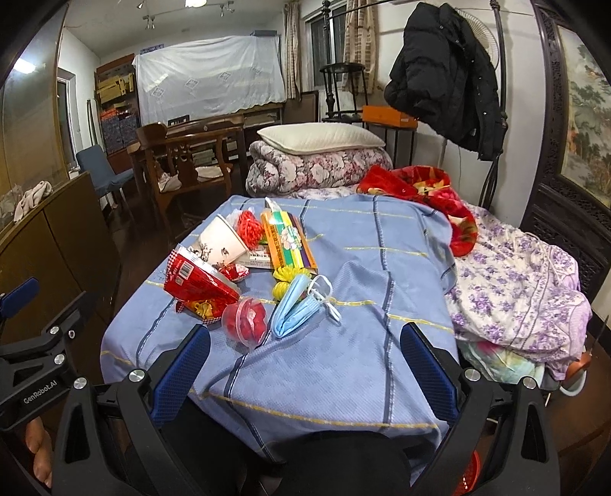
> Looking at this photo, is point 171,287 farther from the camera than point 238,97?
no
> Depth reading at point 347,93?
approximately 67.0 inches
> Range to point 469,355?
approximately 18.3 inches
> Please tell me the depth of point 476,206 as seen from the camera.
approximately 34.4 inches
